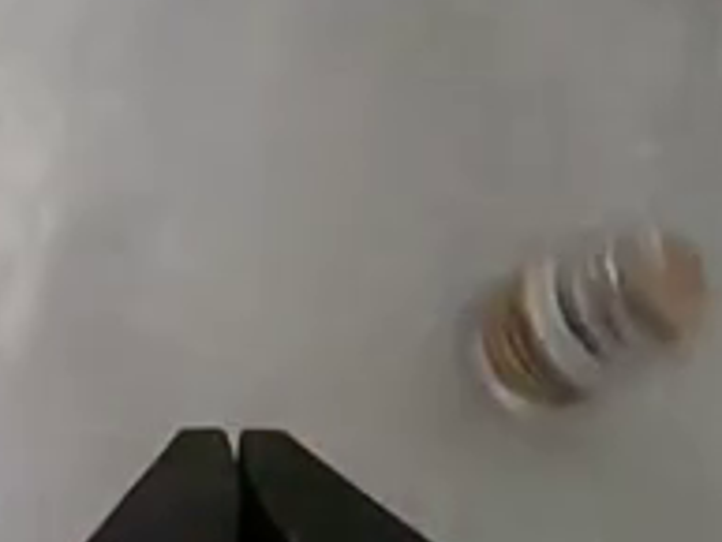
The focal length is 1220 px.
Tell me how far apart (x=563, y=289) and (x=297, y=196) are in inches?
2.89

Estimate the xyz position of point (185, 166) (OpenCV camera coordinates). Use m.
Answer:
(-0.047, -0.028, 0.317)

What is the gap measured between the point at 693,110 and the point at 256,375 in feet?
0.705

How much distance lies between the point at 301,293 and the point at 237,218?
0.085ft

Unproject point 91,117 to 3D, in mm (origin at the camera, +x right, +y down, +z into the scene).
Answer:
(-70, -40, 306)

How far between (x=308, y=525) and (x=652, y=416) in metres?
0.311

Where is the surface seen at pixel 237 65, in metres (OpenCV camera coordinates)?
(-0.036, -0.058, 0.339)

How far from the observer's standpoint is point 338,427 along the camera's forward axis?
12.39 inches

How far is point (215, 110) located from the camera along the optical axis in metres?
0.329

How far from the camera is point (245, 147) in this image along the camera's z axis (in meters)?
0.331

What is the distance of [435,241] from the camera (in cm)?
35.7

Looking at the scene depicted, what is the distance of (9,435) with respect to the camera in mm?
263

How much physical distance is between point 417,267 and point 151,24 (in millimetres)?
100

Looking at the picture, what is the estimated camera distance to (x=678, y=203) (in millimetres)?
424

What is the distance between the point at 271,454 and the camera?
0.324 feet

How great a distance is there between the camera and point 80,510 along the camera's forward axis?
26.7 centimetres

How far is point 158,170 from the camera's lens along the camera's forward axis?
312 mm
